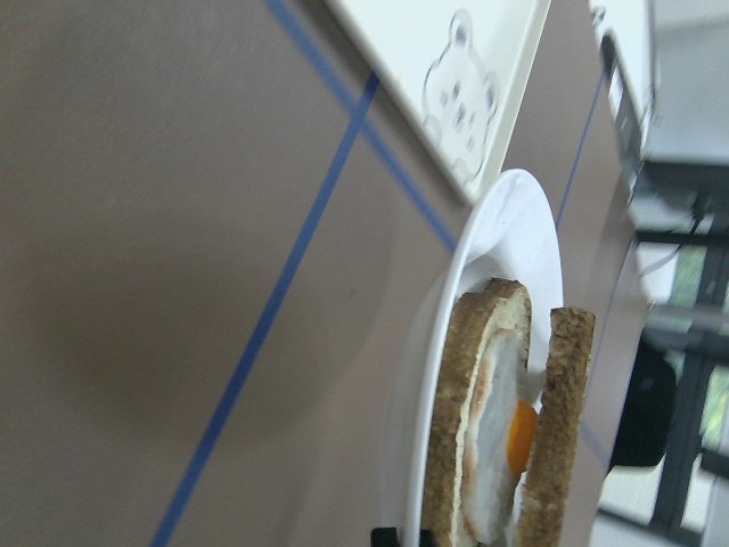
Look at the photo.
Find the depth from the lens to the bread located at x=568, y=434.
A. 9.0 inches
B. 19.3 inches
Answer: A. 9.0 inches
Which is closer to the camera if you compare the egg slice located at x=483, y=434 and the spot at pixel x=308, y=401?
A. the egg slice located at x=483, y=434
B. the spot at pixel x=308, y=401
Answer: A. the egg slice located at x=483, y=434
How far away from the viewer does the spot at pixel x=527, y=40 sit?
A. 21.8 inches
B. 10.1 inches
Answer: A. 21.8 inches
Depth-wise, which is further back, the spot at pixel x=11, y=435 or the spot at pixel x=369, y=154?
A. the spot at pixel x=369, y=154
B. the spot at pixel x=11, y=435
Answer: A. the spot at pixel x=369, y=154
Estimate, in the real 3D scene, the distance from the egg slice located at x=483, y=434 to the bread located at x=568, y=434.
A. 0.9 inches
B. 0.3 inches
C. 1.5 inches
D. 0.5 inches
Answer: C. 1.5 inches
